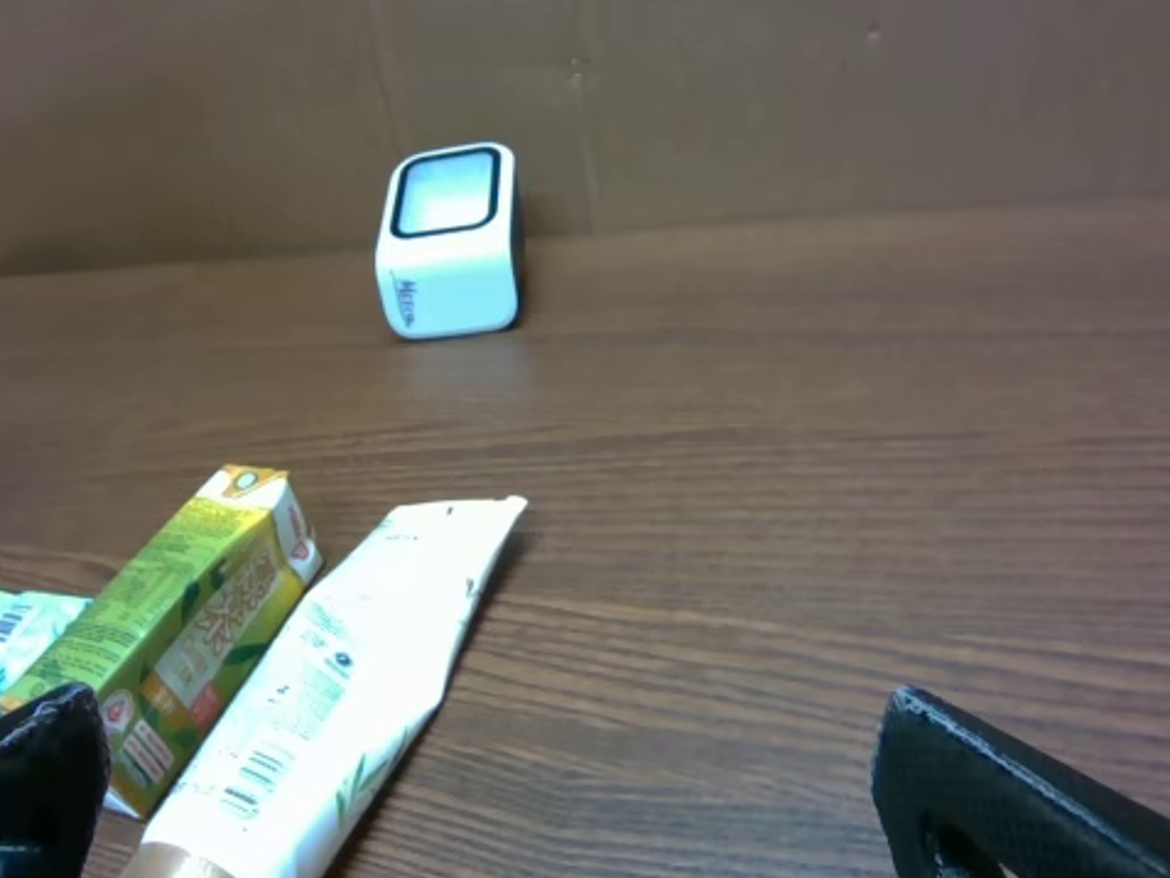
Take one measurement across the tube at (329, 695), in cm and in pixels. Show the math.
Physical size ≈ 5.8 cm
Endpoints: (268, 653), (405, 748)
Apparent size = sqrt((405 - 268)^2 + (748 - 653)^2) = 167 px
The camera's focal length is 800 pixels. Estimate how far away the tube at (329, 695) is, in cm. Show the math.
Distance from the camera = focal length * physical size / apparent size = 800 * 5.8 / 167 = 27.8 cm
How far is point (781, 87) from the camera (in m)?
0.534
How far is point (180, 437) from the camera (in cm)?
50.2
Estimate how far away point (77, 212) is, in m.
0.799
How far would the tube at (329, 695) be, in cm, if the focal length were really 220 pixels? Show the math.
Distance from the camera = focal length * physical size / apparent size = 220 * 5.8 / 167 = 7.6 cm
